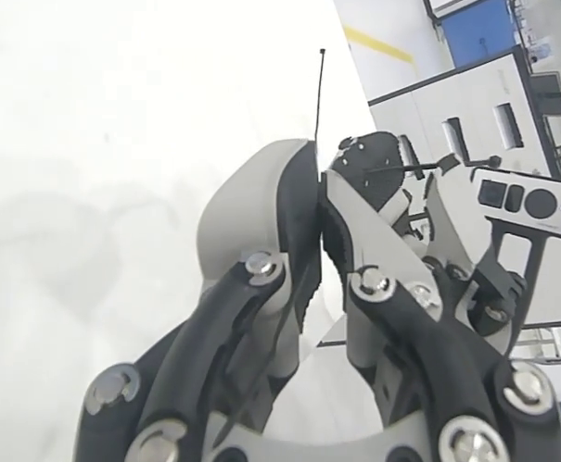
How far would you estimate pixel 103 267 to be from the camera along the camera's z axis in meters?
0.213

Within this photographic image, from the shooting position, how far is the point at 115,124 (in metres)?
0.224

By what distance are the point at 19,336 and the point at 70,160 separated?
0.250 ft

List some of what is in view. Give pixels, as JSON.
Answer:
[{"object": "thin black zip tie", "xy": [287, 318]}]

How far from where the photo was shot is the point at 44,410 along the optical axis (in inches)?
7.44

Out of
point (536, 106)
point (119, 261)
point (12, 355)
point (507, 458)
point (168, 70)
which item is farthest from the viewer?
point (536, 106)

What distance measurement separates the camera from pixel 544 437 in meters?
0.069

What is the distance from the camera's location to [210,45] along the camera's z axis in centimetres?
29.8

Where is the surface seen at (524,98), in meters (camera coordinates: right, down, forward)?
(0.512, -0.280, 0.787)

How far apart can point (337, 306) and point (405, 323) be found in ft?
0.912

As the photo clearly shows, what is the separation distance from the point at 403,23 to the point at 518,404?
2.941 meters

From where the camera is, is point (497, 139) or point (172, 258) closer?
point (172, 258)

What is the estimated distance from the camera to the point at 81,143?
20.6 centimetres

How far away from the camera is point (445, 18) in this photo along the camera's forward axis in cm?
279.6

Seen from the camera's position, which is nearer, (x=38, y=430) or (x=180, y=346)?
(x=180, y=346)

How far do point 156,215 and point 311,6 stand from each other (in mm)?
340

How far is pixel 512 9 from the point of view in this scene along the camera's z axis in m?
2.589

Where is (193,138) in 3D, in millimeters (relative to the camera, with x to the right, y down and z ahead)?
(-57, -65, 272)
